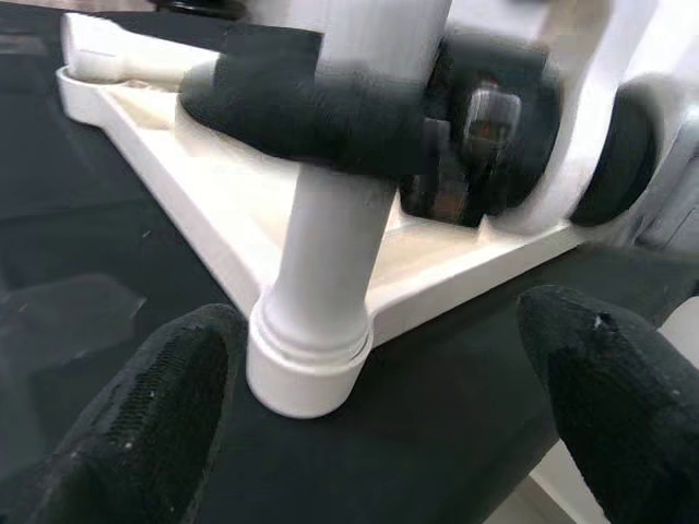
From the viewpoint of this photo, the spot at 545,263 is 0.351 m away.
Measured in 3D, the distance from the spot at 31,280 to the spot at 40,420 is 0.088 m.
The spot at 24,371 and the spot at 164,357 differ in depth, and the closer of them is the spot at 164,357.
